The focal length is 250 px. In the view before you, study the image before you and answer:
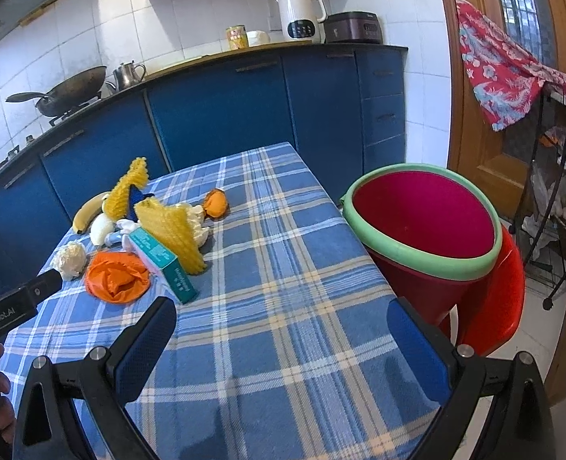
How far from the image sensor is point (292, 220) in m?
0.29

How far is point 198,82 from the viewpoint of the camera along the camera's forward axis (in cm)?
62.7

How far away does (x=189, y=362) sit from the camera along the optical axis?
16.6 cm

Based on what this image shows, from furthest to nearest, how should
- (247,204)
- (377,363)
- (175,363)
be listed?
(247,204) > (175,363) > (377,363)

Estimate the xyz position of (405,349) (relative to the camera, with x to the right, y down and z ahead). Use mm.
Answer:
(51, 49, 86)

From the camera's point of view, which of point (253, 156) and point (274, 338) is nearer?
point (274, 338)

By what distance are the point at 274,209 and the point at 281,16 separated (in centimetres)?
103.5

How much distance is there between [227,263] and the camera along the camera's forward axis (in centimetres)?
25.3

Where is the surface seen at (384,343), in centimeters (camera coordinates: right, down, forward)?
(7.2, 8.1, 15.4)

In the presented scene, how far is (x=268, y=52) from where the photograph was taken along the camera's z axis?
2.241 feet

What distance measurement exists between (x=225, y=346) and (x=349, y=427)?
110 mm

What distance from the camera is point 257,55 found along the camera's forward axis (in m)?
0.67

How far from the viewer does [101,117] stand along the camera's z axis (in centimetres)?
51.9

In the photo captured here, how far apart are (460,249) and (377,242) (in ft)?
0.80

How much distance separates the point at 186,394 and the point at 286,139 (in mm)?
876

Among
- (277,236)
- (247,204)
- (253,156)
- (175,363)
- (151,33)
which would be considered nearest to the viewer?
(175,363)

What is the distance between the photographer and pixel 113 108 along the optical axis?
0.53m

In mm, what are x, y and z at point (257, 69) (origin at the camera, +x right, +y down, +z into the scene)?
(-84, -528, 699)

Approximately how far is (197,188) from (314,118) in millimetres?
670

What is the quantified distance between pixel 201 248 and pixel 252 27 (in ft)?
4.35

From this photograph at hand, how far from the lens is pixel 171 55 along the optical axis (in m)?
0.90

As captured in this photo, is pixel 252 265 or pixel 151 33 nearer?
pixel 252 265

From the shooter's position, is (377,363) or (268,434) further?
(377,363)
